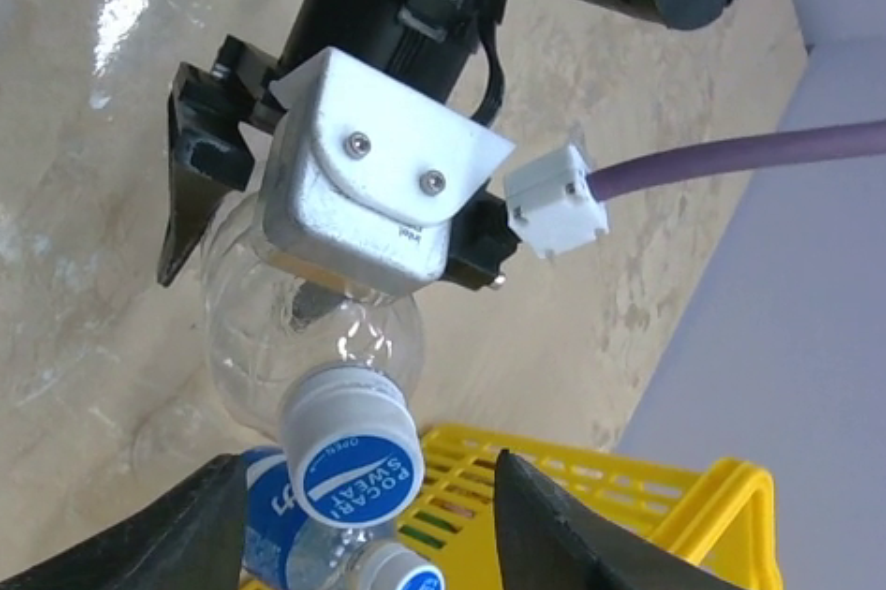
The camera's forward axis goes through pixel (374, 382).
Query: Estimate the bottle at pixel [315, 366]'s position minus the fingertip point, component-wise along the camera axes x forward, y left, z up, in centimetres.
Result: (3.7, 1.3, 2.2)
